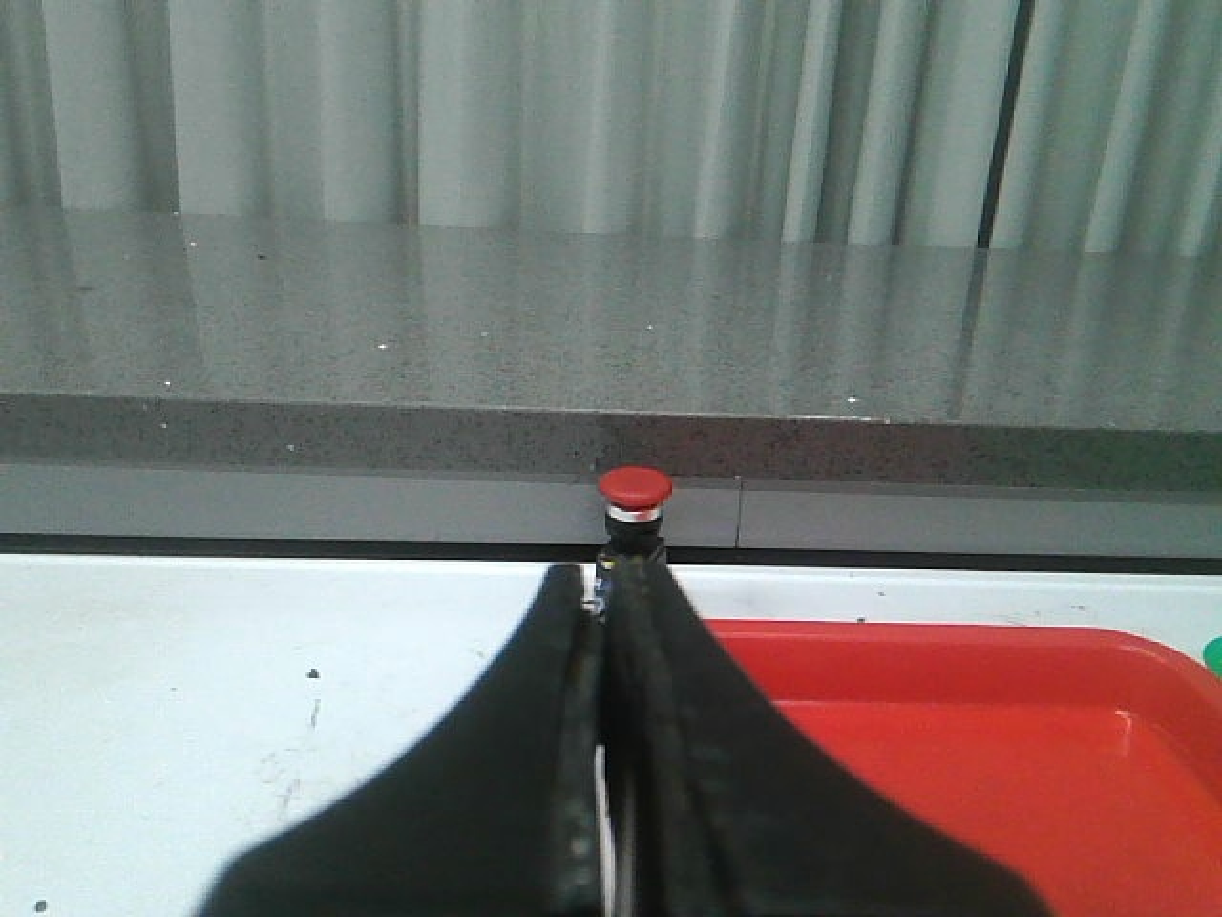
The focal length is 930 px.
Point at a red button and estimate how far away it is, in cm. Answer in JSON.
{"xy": [631, 486], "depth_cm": 47.7}
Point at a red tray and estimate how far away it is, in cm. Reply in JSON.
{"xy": [1058, 749], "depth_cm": 41.0}
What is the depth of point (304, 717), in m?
0.41
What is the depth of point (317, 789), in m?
0.37
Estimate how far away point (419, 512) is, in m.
0.55
